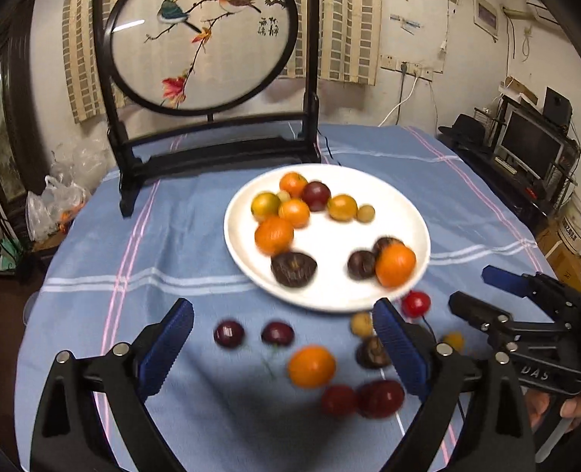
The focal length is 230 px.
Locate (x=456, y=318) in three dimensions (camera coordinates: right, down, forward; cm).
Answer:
(19.2, 9.3, 20.7)

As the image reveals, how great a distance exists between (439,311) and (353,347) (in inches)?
4.50

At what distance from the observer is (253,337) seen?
0.20 m

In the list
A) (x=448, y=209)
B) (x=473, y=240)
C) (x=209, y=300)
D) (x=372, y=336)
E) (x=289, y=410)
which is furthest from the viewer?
(x=448, y=209)

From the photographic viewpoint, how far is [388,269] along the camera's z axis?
0.677 ft

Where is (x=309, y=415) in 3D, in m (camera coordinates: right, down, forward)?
(0.017, 0.148, 0.152)

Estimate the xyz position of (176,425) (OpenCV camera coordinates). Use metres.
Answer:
(-0.095, 0.162, 0.131)

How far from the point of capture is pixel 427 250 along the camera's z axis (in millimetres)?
237

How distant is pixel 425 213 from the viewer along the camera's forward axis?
33.9 centimetres

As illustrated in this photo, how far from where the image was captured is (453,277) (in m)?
0.25

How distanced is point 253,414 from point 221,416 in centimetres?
2.7

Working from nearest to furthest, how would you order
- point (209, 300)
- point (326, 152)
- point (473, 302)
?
point (473, 302), point (209, 300), point (326, 152)

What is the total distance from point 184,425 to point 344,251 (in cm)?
25.2

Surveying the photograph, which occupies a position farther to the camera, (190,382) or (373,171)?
(373,171)

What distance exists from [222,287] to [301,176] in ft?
0.64

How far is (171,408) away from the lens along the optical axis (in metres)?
0.14

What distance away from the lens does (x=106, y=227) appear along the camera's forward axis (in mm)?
294

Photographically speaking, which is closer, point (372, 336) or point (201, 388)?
point (201, 388)

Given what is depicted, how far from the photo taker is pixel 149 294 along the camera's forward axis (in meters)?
0.21

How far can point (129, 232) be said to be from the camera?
290 mm

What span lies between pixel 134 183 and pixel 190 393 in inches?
14.40

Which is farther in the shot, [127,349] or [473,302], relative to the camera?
[473,302]

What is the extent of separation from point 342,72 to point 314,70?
0.61m
